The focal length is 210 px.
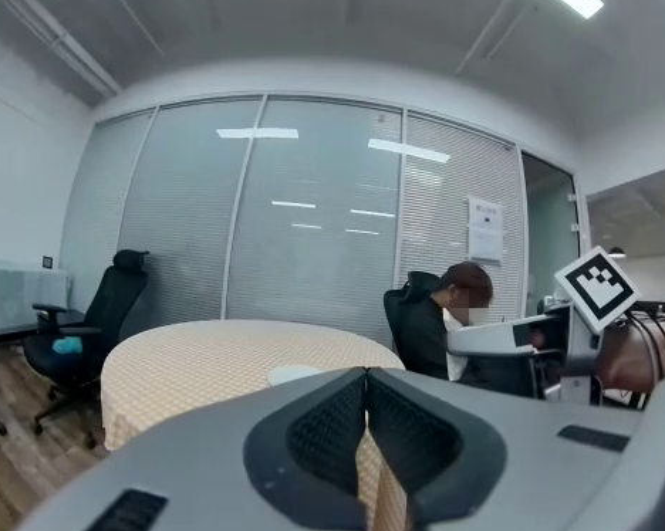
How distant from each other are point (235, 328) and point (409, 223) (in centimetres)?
119.2

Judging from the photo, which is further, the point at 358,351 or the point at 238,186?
the point at 238,186

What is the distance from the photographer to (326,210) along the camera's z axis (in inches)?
53.39

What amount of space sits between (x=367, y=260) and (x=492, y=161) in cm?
137.4

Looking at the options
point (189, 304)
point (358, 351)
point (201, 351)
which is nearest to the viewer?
point (201, 351)

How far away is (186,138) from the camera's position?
1.39m

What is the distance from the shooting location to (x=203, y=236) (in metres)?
1.34

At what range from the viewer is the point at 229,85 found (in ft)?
4.59

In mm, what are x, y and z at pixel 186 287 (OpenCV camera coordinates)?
(-985, 148, 1327)

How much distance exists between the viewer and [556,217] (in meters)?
1.45

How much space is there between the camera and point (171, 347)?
61.8cm

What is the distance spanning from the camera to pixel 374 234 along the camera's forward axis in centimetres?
134.9

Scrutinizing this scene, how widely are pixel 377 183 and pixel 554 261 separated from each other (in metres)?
1.89

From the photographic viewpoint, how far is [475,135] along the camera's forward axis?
139.5cm

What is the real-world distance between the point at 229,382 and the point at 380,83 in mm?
2109

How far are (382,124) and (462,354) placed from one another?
66.57 inches

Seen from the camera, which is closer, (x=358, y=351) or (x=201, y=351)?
(x=201, y=351)

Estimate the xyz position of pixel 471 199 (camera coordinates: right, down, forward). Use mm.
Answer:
(1013, -494, 1350)

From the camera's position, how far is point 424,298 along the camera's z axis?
996mm

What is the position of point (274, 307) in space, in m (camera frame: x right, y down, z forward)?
(-0.362, 0.261, 1.323)

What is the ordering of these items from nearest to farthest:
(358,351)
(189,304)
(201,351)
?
(201,351) → (358,351) → (189,304)

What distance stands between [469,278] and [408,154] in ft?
3.39

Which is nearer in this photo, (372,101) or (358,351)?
(358,351)
